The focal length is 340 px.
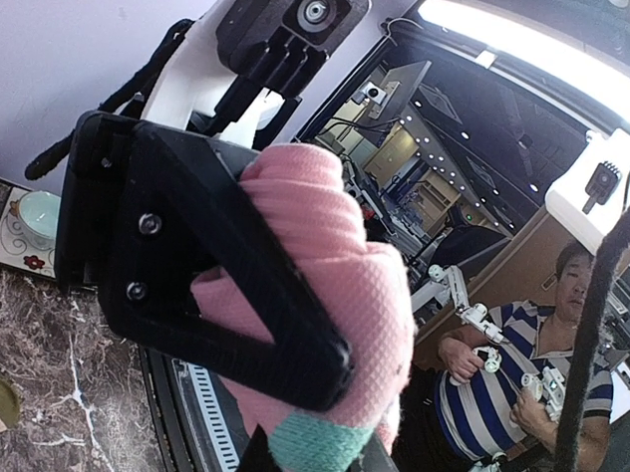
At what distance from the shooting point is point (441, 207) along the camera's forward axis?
2818 mm

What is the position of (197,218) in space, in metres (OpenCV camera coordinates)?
(-0.026, -0.004, 0.074)

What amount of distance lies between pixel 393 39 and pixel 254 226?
2.624 ft

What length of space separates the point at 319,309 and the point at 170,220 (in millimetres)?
47

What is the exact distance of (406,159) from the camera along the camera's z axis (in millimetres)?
2861

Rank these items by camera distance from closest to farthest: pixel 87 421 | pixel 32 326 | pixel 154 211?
pixel 154 211 < pixel 87 421 < pixel 32 326

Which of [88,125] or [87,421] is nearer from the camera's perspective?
[88,125]

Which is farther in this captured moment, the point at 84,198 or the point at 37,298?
the point at 37,298

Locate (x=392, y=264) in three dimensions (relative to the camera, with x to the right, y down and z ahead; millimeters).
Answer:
(17, 6, 74)

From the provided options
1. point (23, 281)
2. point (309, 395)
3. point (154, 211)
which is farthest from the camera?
point (23, 281)

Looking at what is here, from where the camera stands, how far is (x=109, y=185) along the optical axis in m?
0.10

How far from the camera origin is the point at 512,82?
471 millimetres

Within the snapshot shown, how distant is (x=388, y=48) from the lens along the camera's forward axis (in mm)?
710

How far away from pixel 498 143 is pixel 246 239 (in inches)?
126.86

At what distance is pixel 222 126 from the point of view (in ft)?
0.41

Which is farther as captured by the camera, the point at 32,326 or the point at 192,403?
the point at 192,403

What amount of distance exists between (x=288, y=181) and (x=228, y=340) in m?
0.04

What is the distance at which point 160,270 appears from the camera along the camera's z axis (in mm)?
90

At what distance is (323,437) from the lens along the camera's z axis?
0.198 ft

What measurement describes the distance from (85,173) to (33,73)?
663mm

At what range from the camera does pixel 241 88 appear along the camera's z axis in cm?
11.1

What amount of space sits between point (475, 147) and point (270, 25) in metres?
3.39

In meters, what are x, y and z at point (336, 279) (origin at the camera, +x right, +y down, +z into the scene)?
(0.004, 0.009, 0.069)
